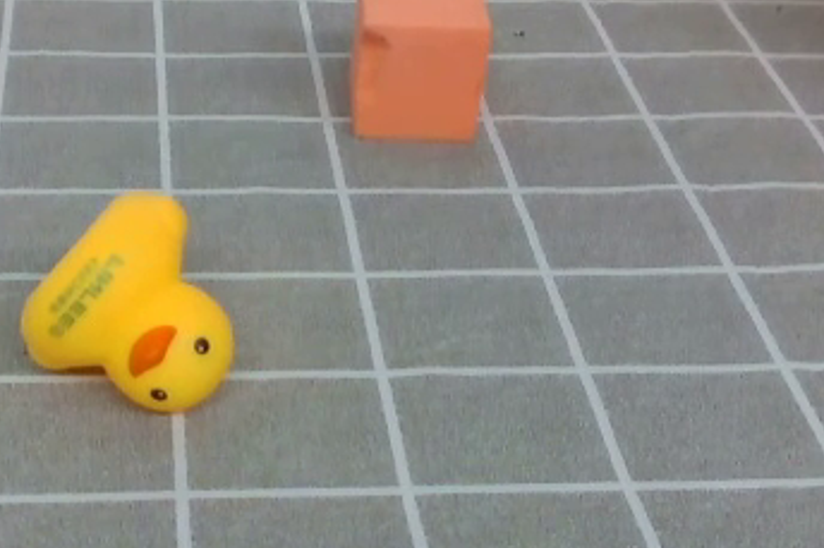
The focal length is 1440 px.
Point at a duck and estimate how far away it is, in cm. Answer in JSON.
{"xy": [116, 309], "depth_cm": 31.5}
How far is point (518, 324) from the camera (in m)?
0.36
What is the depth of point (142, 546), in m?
0.30
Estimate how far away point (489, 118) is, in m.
0.44
